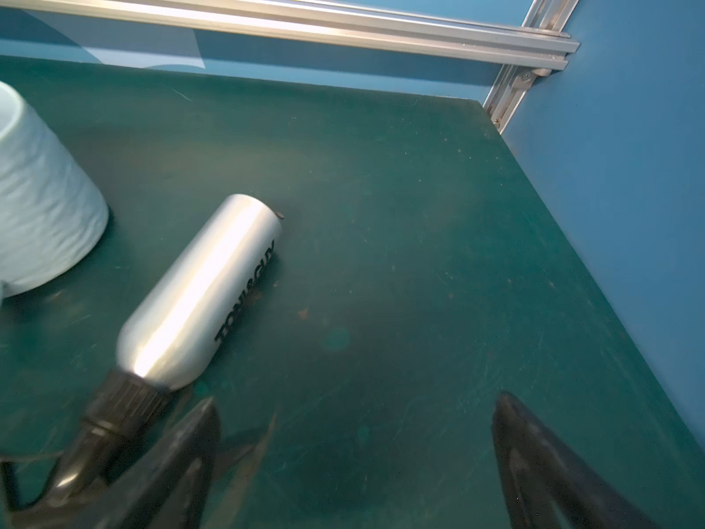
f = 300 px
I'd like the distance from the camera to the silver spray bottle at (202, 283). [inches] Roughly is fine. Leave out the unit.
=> 6
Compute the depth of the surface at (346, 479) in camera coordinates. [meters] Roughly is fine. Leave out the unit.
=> 0.17
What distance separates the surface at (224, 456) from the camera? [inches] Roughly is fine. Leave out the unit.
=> 6
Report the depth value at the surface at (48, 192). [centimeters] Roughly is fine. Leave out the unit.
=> 17
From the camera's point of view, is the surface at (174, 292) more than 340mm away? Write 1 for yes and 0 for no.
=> 0
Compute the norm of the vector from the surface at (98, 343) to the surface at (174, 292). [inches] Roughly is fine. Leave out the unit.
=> 3
